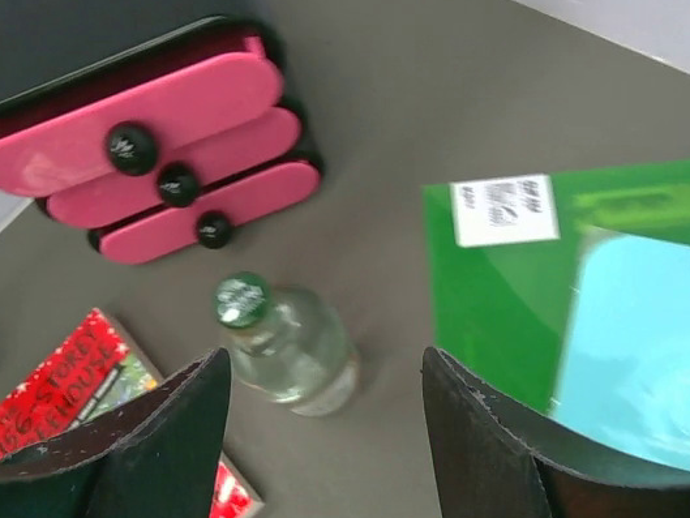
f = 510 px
In the left-right direction, the green cap is displaced from the claw by 3.8 cm left.
Taken left-right from the claw, the green board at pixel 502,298 is located 12.2 cm right.
The distance between the lens and the green board is 36.7 cm.
Measured left/right from the fingertips, the red book at pixel 97,371 sits 17.8 cm left.
